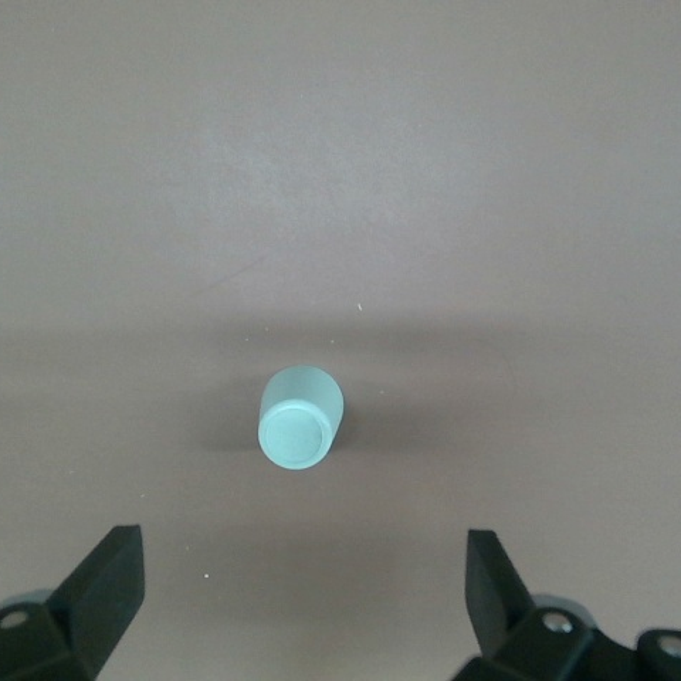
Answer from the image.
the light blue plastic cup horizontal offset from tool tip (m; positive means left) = 0.021
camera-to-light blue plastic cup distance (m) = 0.418
